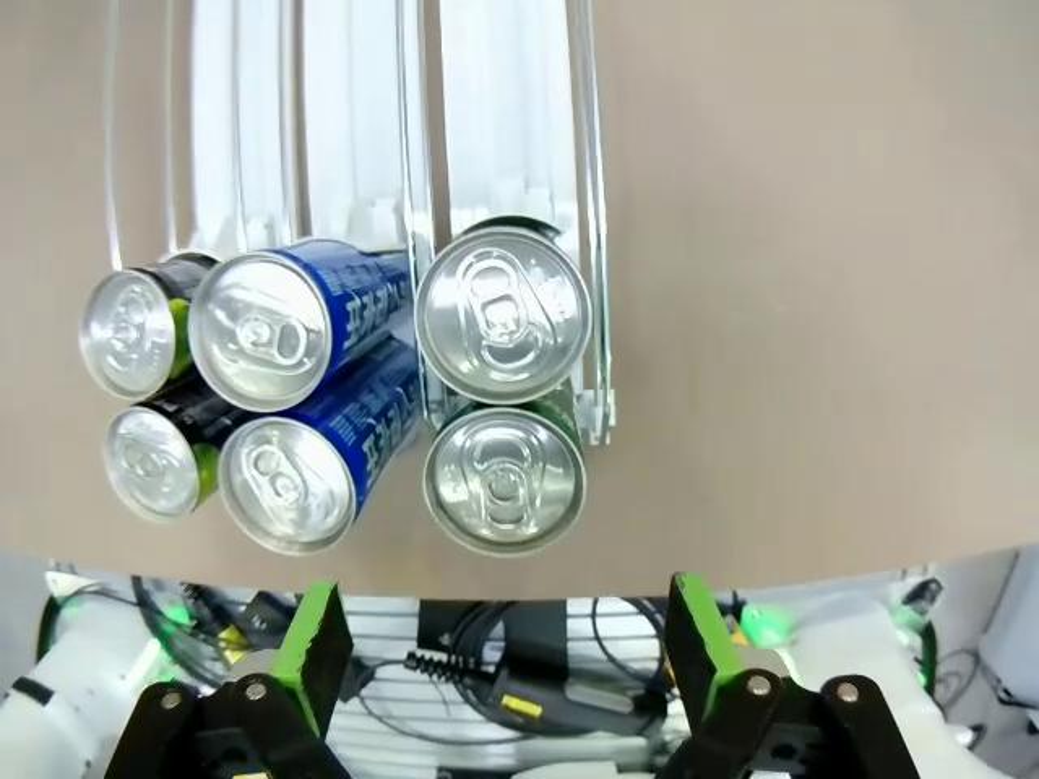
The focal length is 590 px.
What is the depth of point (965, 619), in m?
1.43
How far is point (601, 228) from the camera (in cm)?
29.5
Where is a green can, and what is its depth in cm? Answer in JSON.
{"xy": [507, 477], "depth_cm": 18.5}
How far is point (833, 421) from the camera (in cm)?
32.3
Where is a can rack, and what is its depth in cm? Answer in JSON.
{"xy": [419, 77], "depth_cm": 26.9}
